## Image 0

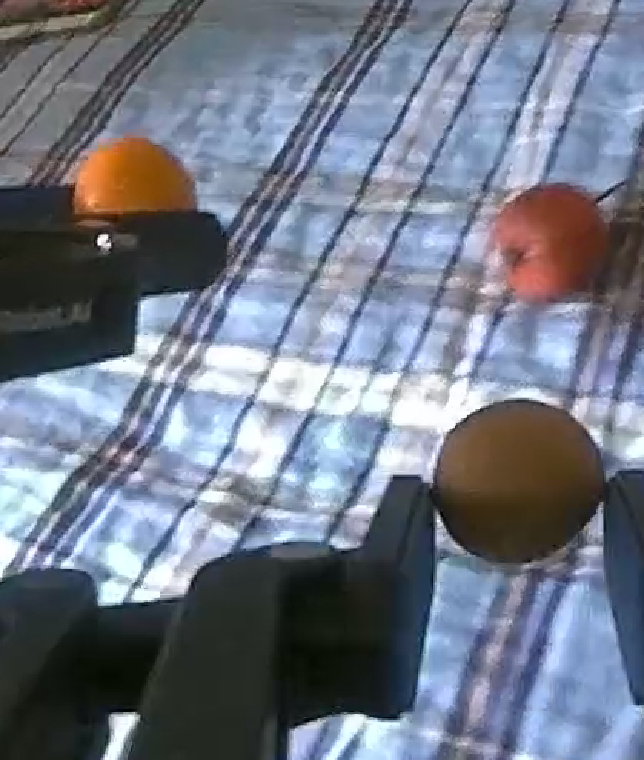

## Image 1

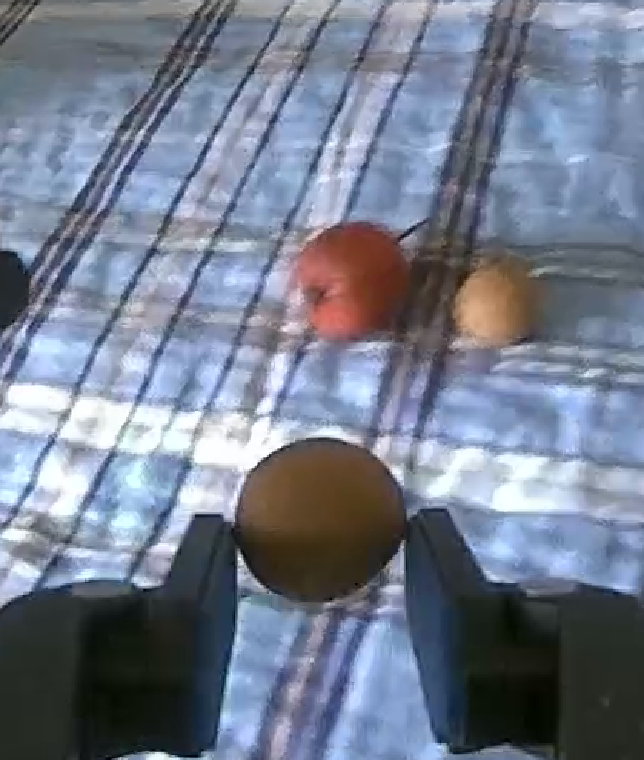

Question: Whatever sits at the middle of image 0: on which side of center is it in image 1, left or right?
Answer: Left.

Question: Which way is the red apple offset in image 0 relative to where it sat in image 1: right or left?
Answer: Right.

